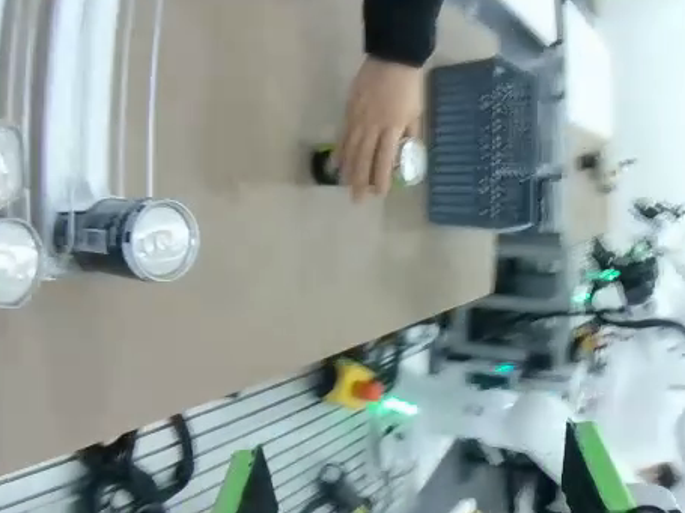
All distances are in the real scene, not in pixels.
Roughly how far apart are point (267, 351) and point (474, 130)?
51.6cm

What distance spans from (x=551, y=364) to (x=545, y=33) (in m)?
1.78

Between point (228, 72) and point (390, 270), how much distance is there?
42.1 centimetres

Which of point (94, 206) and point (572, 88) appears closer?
point (94, 206)

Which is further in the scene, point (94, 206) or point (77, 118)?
point (77, 118)

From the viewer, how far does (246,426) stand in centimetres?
80.9

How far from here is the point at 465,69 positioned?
887mm

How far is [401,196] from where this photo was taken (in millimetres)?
868

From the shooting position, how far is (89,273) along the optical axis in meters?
0.45

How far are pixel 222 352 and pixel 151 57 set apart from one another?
319 millimetres

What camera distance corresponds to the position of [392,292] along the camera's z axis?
865 millimetres

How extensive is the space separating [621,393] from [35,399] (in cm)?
286.8

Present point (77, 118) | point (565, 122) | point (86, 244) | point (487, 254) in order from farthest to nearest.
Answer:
1. point (565, 122)
2. point (487, 254)
3. point (77, 118)
4. point (86, 244)

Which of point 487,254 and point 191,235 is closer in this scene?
point 191,235

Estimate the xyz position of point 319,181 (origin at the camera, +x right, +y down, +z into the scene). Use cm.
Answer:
(-3.0, -9.8, 70.1)

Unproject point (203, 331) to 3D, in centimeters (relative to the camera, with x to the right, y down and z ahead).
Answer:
(-14.9, 7.8, 56.5)

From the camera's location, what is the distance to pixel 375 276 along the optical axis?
2.704ft

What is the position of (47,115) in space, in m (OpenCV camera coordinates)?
(-0.249, -0.121, 0.403)

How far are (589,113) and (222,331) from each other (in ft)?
9.29

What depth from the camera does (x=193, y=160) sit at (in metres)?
0.54

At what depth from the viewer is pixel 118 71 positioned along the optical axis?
18.06 inches

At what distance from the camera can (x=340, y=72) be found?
71.9cm

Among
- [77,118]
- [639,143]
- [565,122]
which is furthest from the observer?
[639,143]
